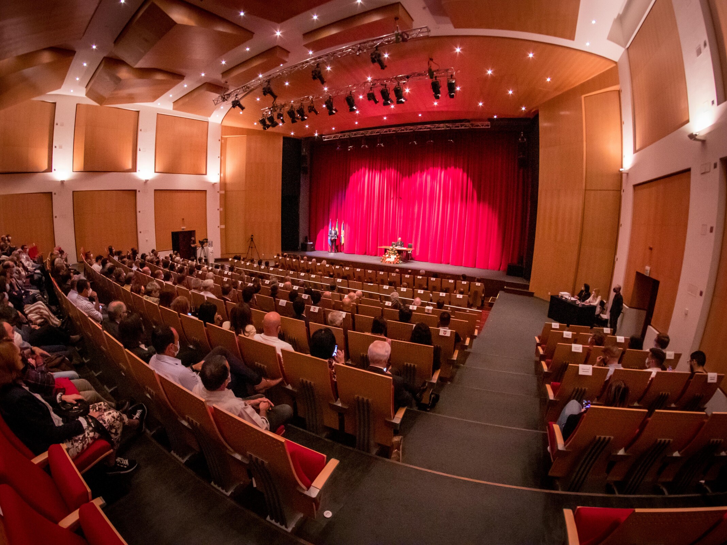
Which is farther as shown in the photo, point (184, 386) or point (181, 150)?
point (181, 150)

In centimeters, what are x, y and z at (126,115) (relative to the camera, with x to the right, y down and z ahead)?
(-905, -596, 1315)

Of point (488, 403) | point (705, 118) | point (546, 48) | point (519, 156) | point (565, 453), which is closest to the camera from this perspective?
point (565, 453)

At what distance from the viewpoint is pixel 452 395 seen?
434 cm

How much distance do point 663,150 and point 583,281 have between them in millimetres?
3782

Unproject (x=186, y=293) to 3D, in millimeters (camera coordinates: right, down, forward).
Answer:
(-3160, 372, 6215)

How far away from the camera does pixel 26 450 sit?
2027mm

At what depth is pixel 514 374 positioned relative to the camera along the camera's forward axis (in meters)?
5.23

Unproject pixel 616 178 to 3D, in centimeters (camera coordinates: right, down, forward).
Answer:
(586, -219, 856)

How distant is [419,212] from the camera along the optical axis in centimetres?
1609

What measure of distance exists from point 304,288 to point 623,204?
741 centimetres

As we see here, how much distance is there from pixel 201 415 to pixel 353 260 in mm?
13285

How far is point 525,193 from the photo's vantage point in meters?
13.5

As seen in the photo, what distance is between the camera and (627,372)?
11.5ft

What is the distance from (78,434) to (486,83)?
1046 cm

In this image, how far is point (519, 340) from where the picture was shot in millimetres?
7070

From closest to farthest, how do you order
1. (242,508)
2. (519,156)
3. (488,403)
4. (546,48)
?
(242,508), (488,403), (546,48), (519,156)

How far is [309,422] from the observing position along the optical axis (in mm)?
3241

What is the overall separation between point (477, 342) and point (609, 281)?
426cm

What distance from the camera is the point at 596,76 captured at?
8.39 meters

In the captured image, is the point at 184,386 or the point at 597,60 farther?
the point at 597,60

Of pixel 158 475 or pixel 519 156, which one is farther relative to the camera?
pixel 519 156

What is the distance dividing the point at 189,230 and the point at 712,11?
1616cm
